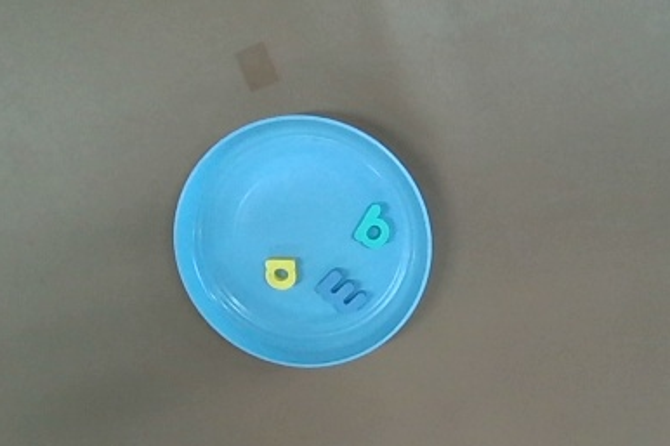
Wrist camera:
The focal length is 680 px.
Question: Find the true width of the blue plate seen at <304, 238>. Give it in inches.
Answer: 7.7

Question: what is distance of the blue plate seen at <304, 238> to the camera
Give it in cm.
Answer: 53.2

